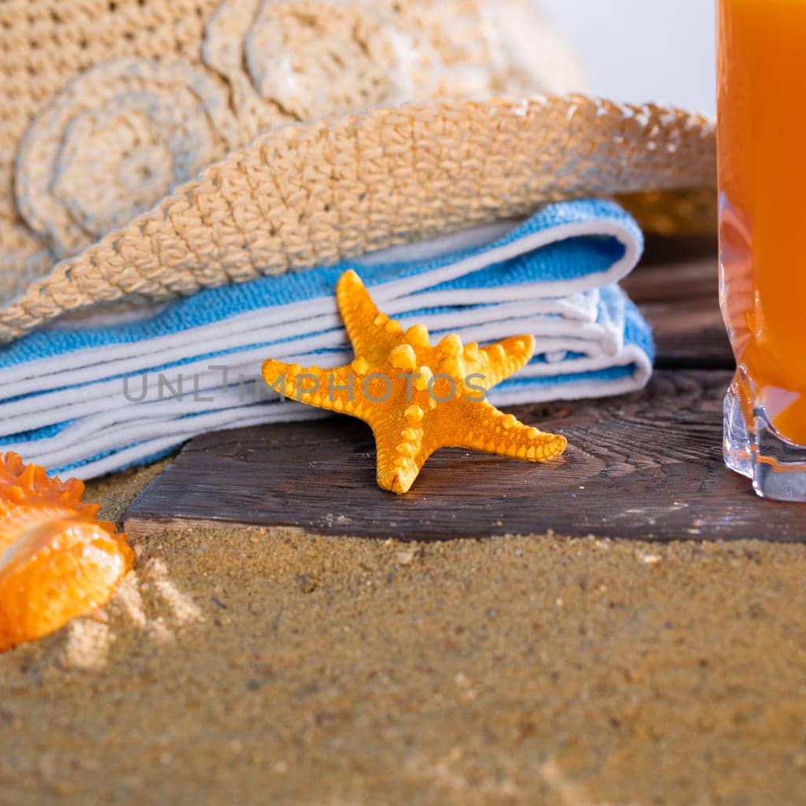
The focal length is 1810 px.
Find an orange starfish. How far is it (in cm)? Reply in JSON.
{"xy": [415, 391], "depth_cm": 41.9}
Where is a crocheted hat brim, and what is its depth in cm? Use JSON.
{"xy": [206, 225], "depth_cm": 44.1}
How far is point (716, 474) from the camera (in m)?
0.415
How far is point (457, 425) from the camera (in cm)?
42.1
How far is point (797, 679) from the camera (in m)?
0.354
